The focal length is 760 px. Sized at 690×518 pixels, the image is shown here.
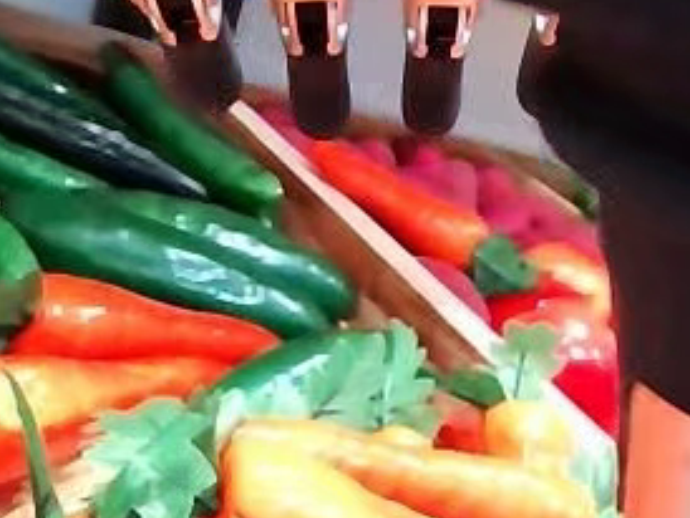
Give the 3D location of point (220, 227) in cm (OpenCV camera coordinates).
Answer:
(-7.3, -1.8, 45.8)

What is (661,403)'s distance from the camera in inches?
2.87

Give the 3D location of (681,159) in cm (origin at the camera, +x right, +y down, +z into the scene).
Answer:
(2.7, -0.8, 6.0)

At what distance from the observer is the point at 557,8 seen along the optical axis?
2.47 inches

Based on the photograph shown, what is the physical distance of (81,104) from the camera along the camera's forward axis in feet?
1.669

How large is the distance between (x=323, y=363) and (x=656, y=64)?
0.291 m

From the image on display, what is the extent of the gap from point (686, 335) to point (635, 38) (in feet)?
0.089

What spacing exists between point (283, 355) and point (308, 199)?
0.222 m

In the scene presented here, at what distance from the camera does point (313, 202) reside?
0.545m

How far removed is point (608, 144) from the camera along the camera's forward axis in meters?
0.064

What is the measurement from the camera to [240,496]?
21.5 centimetres

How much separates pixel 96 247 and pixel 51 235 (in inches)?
0.95

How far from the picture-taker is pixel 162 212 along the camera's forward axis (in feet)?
1.498

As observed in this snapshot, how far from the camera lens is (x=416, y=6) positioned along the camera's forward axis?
157 mm

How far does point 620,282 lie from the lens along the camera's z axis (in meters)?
0.073

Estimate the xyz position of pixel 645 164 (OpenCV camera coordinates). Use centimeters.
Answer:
(2.5, -0.8, 6.1)
